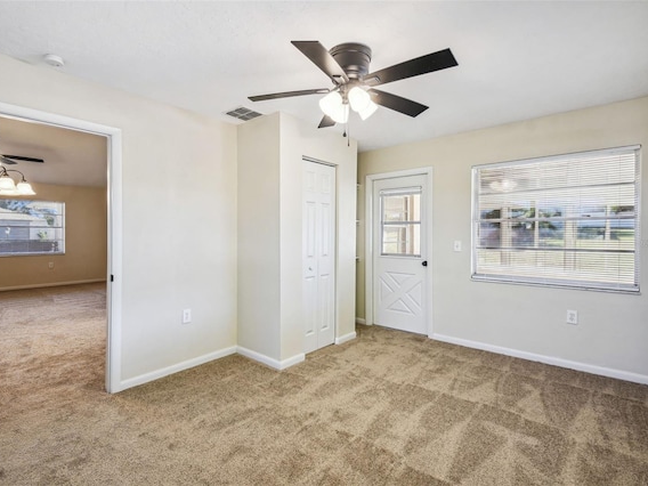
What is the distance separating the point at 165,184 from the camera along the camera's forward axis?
121 inches

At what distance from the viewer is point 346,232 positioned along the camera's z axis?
13.6ft

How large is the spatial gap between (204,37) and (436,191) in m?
3.06

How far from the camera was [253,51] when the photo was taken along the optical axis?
7.13ft

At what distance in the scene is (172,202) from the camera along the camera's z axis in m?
3.13

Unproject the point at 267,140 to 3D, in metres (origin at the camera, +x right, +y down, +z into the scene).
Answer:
(-0.55, -1.00, 3.38)

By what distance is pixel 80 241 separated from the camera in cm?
835

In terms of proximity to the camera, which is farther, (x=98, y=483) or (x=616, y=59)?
(x=616, y=59)

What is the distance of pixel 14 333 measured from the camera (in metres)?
4.21

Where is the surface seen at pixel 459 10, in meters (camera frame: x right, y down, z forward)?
(0.69, -1.19, 1.81)

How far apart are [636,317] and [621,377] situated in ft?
1.78

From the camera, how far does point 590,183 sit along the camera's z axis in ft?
11.0

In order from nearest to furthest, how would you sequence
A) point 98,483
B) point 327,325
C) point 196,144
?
point 98,483 < point 196,144 < point 327,325

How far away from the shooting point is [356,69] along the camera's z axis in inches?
82.6

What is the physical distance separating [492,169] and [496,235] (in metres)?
0.73

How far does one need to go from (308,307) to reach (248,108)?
2.07 m

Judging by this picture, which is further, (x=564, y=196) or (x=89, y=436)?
(x=564, y=196)

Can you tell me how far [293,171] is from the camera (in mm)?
3399

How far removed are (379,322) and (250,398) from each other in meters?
2.52

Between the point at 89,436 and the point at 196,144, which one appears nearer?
the point at 89,436

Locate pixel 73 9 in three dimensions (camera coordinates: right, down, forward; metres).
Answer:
(-1.29, -1.20, 1.75)

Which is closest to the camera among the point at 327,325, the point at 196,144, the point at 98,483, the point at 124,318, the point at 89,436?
the point at 98,483

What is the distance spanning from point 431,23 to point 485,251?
106 inches
